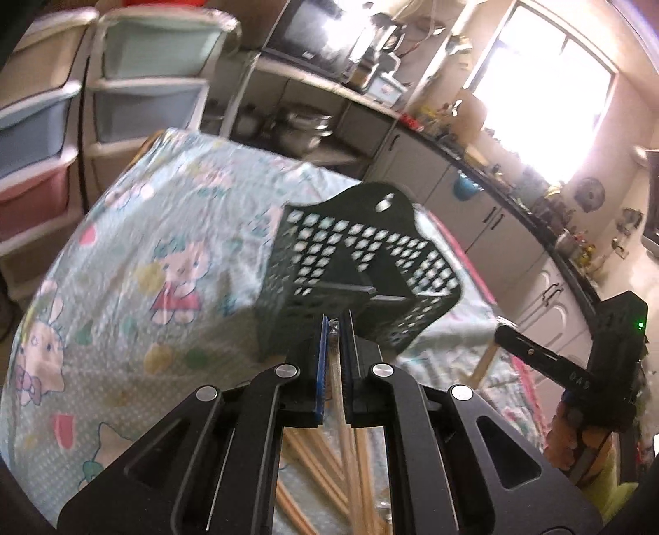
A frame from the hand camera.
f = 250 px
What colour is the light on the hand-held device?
The light on the device is green.
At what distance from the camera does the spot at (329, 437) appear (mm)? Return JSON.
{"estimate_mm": 182}
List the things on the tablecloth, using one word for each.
Basket, sticks
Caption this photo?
Gripper over wooden sticks in a kitchen
